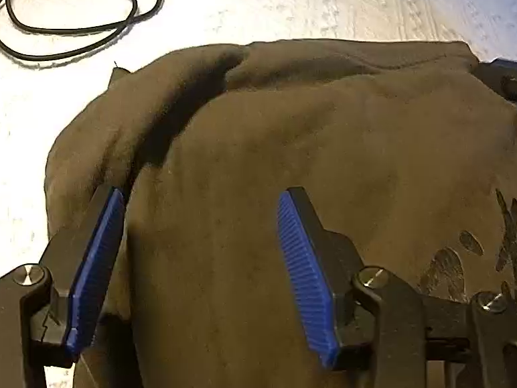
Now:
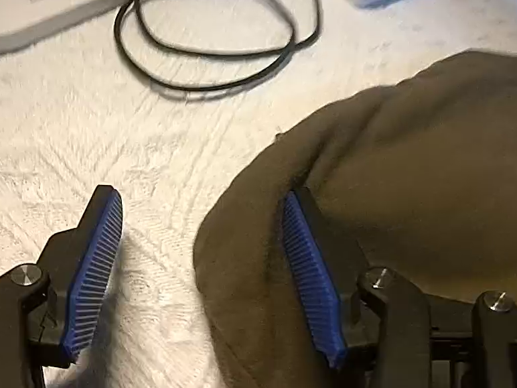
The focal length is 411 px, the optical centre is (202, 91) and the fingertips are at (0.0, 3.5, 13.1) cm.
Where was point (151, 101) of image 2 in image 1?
[12, 71]
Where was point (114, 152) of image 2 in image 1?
out of view
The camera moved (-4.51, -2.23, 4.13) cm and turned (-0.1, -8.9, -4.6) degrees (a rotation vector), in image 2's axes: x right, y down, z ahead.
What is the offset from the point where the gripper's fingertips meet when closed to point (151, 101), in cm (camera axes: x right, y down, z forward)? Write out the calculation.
Match in image 1: (12, 71)
Lens distortion: too large to triangulate
Depth by eye ≈ 17.1 cm
Right of the camera = (x - centre x) * depth / focal length = (151 - 202) * 17.1 / 411 = -2.1 cm
Down from the camera = (y - centre y) * depth / focal length = (101 - 91) * 17.1 / 411 = 0.4 cm
From the fingertips = (right, down, depth) - fingertips = (-2.1, 0.4, 17.1) - (0.0, 3.5, 13.1) = (-2.1, -3.1, 4.0) cm
Is that point where the fingertips would close? no
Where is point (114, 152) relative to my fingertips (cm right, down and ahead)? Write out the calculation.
Match in image 1: out of view, so can't triangulate
Depth by eye ≈ 15.3 cm
Right of the camera = (x - centre x) * depth / focal length = (114 - 202) * 15.3 / 411 = -3.3 cm
Down from the camera = (y - centre y) * depth / focal length = (152 - 91) * 15.3 / 411 = 2.3 cm
From the fingertips = (right, down, depth) - fingertips = (-3.3, 2.3, 15.3) - (0.0, 3.5, 13.1) = (-3.3, -1.2, 2.2) cm
Is that point where the fingertips would close? no
